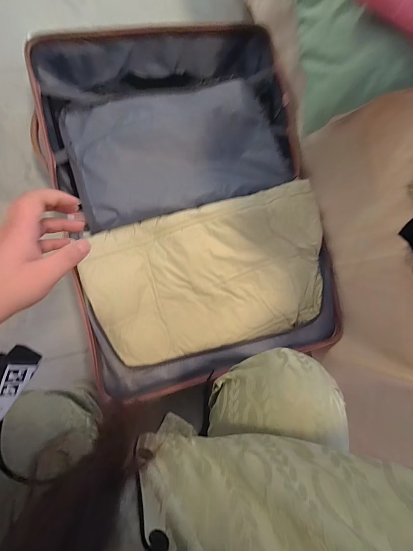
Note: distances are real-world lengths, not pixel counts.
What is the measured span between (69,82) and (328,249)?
0.81 m

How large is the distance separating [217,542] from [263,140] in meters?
0.70

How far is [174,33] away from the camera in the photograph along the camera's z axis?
2.119 feet

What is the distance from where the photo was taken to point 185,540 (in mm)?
185

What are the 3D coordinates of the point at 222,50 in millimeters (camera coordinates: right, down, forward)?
(45, -618, 694)

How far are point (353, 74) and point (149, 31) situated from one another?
52.4cm

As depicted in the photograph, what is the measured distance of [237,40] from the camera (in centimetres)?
68.3

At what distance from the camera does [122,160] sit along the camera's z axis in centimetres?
57.0

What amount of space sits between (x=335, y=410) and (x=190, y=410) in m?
0.56

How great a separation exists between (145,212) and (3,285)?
396 mm

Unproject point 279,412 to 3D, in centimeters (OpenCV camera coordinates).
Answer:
(9.3, 17.5, 32.2)

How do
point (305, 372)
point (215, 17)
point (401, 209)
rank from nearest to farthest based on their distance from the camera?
1. point (305, 372)
2. point (401, 209)
3. point (215, 17)

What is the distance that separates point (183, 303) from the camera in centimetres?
62.9

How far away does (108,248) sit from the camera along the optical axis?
574mm

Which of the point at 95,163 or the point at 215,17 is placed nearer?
the point at 95,163

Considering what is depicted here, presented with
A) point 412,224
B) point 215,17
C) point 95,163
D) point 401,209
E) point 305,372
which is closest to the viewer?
point 305,372

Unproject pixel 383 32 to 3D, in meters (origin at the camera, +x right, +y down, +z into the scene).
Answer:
(0.253, -0.346, 0.360)

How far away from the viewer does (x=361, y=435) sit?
57.8 cm

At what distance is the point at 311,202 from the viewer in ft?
2.02

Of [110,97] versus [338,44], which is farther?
[110,97]

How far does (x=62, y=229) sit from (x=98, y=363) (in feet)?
1.22

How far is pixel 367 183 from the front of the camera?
0.48 meters

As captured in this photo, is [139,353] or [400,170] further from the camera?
[139,353]
